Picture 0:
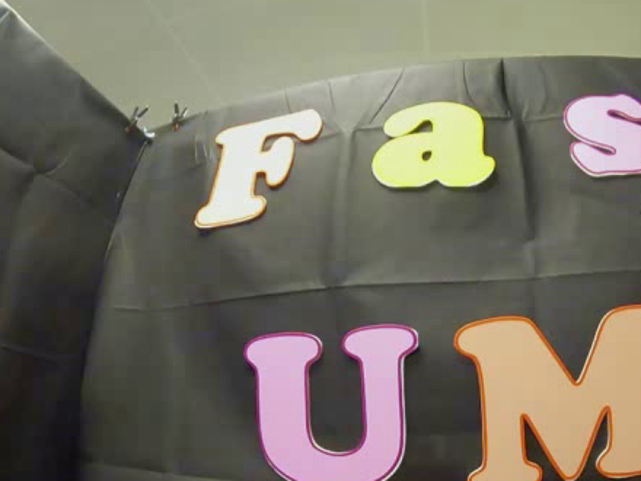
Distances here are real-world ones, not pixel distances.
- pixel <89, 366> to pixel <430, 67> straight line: 102.3 cm
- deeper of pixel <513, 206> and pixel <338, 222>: Pixel <338, 222>
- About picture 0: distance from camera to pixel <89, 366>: 87.9 cm
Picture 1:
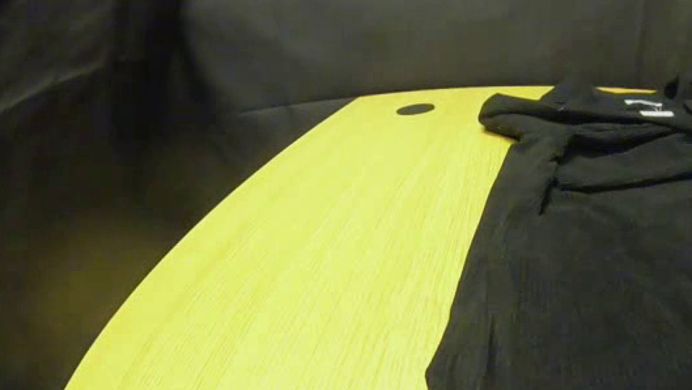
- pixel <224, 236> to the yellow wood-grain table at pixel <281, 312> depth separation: 11.1 cm
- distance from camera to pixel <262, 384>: 17.1 cm
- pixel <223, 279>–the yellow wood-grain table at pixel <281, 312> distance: 7.0 cm
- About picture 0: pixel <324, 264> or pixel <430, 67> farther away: Pixel <430, 67>
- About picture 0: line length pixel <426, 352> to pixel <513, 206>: 30.8 cm
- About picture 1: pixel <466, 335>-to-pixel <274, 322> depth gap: 4.9 cm
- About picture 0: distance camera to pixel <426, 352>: 65.0 cm
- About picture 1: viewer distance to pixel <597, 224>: 21.1 cm
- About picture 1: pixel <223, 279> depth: 26.7 cm
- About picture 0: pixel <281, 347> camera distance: 75.7 cm
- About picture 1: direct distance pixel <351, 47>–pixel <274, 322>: 63.8 cm
